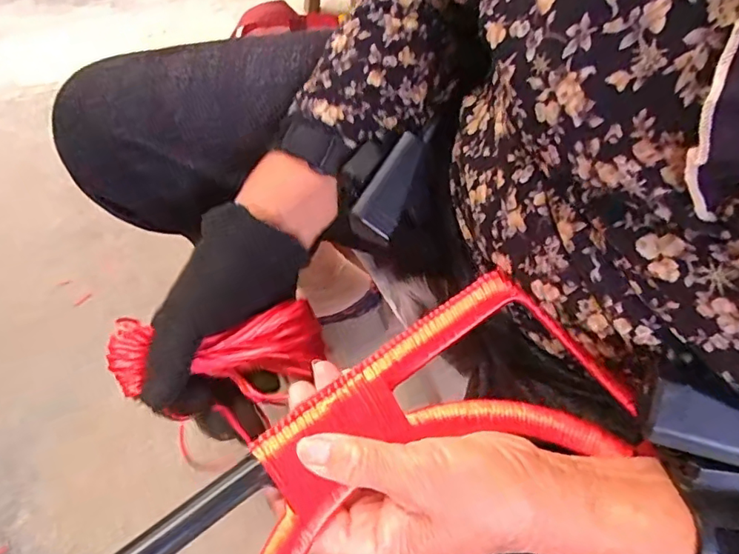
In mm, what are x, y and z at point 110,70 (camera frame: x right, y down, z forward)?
(-208, -166, 405)

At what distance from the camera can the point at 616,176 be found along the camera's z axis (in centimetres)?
21.5

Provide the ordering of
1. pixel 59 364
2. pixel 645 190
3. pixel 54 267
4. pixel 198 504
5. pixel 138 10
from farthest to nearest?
pixel 138 10
pixel 54 267
pixel 59 364
pixel 198 504
pixel 645 190

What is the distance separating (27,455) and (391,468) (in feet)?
2.395

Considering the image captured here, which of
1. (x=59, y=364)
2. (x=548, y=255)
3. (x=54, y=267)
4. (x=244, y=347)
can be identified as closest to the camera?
(x=548, y=255)

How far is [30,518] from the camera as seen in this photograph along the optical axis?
70.7cm

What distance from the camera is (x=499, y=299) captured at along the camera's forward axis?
330mm

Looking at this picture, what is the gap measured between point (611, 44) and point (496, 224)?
0.128 metres

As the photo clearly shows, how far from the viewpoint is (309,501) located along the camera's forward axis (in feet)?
0.833

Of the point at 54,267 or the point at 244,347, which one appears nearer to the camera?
the point at 244,347

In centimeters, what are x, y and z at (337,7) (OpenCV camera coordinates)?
(-7.4, -61.7, 118.1)

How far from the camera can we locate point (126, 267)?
2.882ft

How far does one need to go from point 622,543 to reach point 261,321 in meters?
0.216

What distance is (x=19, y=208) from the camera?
0.921 m

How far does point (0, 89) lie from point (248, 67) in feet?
3.195

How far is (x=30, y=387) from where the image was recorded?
0.765 meters

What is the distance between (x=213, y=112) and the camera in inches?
15.59

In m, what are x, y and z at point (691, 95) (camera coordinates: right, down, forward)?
(0.109, -0.062, 0.182)

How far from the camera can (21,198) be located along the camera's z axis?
92.8 cm

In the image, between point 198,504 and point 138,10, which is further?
point 138,10

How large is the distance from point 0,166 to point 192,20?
1.635 ft

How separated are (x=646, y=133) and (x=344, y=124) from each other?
0.187 metres

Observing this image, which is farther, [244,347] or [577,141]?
[244,347]
